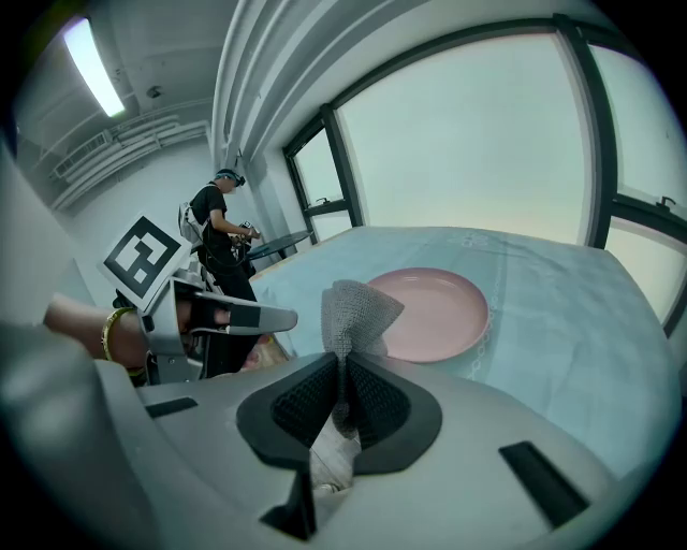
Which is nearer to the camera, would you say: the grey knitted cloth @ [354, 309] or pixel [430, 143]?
Closer: the grey knitted cloth @ [354, 309]

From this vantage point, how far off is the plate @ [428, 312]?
I'd say 28.4 cm.

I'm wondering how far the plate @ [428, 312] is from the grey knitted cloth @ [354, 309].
Roughly 23.4 cm in a straight line.

